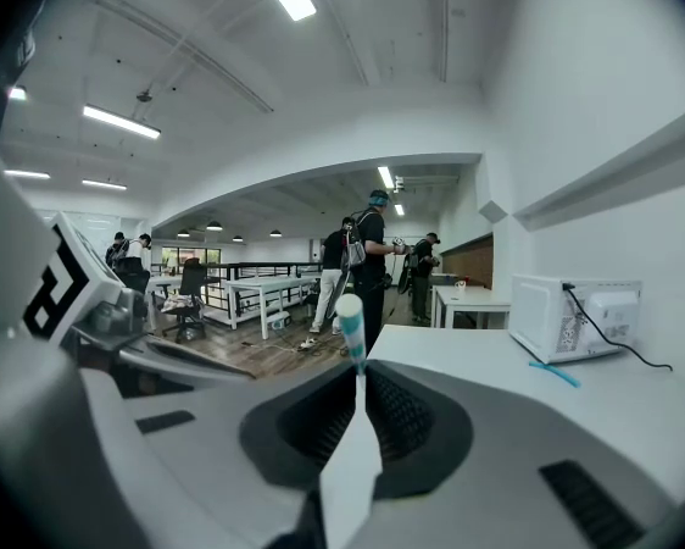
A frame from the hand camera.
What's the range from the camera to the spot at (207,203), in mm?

2988 millimeters

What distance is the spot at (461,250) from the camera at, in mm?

3442 millimeters

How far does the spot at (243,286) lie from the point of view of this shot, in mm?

2445 millimeters

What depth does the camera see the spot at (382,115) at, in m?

1.649 meters

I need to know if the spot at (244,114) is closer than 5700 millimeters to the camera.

yes

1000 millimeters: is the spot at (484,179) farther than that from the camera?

yes

